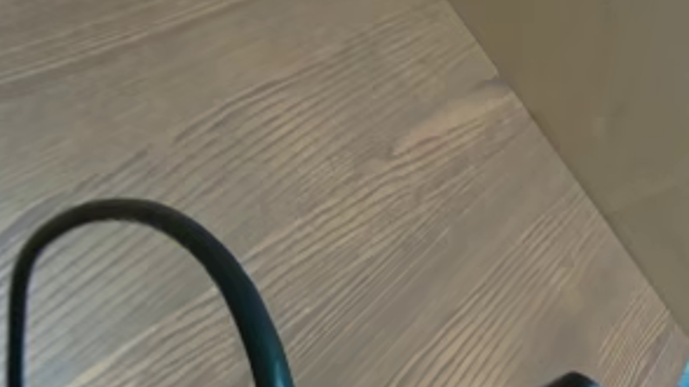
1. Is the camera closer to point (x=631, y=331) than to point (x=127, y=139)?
No
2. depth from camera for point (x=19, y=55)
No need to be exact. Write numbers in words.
Fifty-nine centimetres
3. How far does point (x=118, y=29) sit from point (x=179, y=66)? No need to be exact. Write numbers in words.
Six centimetres
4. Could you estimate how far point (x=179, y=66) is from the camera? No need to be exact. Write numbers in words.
Sixty-eight centimetres
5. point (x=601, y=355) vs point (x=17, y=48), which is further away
Point (x=601, y=355)
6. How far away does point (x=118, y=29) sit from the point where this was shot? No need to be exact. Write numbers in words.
Sixty-six centimetres
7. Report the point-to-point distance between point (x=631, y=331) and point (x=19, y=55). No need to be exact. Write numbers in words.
Seventy-three centimetres
